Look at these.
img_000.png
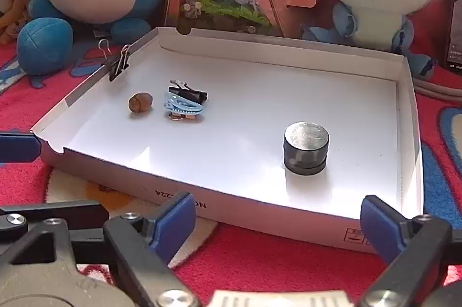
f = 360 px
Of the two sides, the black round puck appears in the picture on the right.
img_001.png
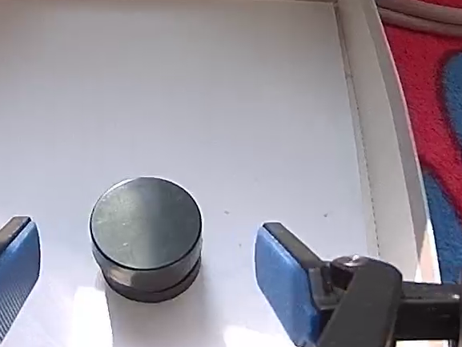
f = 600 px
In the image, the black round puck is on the left.
